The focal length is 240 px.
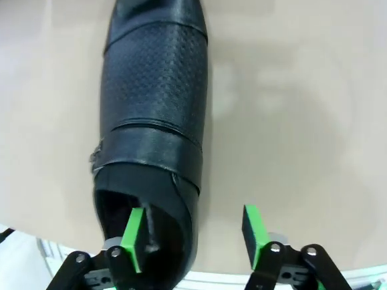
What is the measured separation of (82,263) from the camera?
0.300 feet

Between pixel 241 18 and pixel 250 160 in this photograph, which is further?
pixel 250 160

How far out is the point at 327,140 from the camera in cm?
20.2

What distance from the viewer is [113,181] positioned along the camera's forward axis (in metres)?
0.132

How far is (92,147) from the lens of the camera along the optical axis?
0.786ft

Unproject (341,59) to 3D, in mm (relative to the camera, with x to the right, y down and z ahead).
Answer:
(131, -77, 179)

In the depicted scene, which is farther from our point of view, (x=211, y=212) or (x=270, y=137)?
(x=211, y=212)

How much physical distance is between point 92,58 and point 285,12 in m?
0.181

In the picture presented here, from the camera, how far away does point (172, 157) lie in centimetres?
14.2

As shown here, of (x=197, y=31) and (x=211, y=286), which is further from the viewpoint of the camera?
(x=211, y=286)

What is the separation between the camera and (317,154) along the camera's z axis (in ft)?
0.680

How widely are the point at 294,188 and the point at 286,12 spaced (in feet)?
0.532

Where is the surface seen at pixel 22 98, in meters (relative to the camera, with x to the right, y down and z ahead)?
(-0.204, -0.056, 0.236)

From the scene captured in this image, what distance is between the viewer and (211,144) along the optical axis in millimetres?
220

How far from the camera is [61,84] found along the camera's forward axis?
22.4 centimetres

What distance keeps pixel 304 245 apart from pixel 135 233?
210mm

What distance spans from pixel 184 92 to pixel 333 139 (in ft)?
0.479

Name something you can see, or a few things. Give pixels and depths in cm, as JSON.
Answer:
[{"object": "shoe", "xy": [154, 97], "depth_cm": 14.9}]
